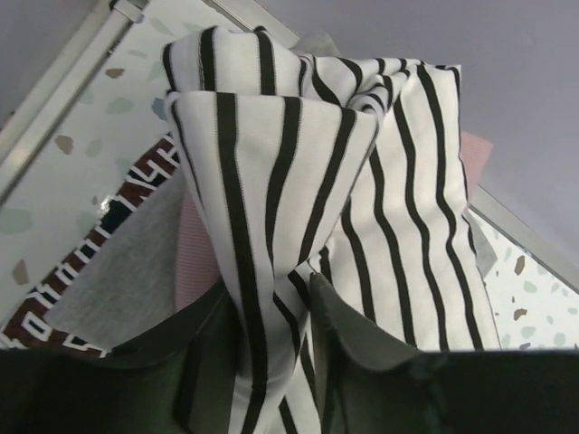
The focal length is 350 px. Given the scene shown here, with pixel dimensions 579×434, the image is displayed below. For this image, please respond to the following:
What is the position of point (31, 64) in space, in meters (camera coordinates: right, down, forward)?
(-0.145, -0.085, 0.192)

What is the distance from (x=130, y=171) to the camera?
20.3 cm

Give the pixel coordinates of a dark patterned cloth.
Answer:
(72, 271)

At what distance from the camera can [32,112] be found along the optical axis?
0.638ft

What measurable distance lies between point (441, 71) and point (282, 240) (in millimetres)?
126

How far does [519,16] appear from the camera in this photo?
179 millimetres

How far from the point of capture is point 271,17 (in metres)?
0.252

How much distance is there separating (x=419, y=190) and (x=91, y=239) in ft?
0.560

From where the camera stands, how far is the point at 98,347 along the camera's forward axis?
0.512ft

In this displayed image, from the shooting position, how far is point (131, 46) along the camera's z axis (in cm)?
21.3

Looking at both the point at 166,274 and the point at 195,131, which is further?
the point at 166,274

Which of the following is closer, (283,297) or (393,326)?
(283,297)

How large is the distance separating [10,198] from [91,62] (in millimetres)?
91

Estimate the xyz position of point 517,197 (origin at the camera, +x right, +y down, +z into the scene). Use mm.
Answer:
(207, -21, 326)

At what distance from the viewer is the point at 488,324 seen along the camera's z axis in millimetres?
189

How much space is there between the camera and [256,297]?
0.105 m

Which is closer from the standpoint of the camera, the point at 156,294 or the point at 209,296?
the point at 209,296

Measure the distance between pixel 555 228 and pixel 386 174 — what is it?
0.888 ft
